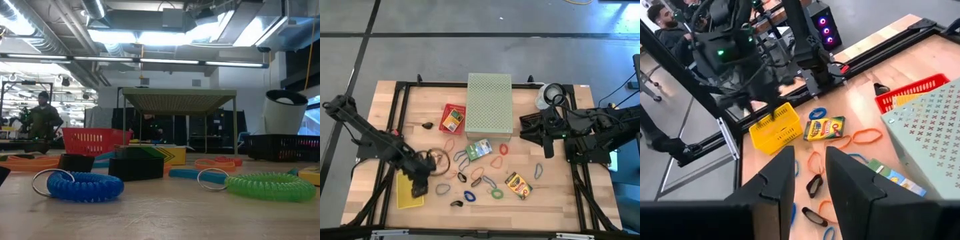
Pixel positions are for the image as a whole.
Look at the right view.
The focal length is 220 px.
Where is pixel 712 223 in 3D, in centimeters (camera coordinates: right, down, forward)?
(-1.4, 1.6, 3.3)

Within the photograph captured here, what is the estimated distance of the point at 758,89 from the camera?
44.7 centimetres

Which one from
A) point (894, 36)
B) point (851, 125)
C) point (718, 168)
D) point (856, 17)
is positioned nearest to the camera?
point (851, 125)

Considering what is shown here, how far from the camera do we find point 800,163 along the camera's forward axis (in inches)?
22.54

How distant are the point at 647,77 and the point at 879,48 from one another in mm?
5314

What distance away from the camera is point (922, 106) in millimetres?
358

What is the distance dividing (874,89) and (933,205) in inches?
24.57

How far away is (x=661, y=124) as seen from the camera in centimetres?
353.6

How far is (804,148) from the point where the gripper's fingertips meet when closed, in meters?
0.496

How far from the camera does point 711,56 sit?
1.248 ft

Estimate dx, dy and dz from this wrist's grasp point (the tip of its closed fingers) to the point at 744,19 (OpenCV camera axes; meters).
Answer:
(-0.112, -0.209, 0.294)

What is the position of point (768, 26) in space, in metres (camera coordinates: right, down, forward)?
(-0.257, -0.772, 1.770)

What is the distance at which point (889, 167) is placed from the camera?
1.498 ft

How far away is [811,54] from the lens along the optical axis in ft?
2.103

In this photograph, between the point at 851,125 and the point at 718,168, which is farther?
the point at 718,168

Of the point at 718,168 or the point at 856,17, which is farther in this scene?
the point at 856,17

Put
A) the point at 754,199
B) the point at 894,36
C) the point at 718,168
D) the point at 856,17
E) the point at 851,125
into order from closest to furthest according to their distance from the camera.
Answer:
the point at 754,199, the point at 851,125, the point at 894,36, the point at 718,168, the point at 856,17

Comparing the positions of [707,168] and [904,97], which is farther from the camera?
[707,168]

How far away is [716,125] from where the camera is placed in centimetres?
262.7

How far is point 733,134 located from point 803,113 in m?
0.262

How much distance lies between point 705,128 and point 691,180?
76.0 centimetres

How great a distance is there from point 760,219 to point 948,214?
31 mm

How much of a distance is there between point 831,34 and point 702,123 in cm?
200.1

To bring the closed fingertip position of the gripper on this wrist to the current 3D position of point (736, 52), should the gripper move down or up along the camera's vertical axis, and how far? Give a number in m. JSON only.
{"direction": "up", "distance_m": 0.145}

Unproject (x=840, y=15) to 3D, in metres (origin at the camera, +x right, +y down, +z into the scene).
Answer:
(0.613, -1.604, 3.310)

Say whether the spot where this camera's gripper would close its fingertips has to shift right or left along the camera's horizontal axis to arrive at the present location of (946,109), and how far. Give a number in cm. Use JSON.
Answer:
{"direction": "right", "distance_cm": 21.4}

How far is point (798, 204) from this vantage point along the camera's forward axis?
493 mm
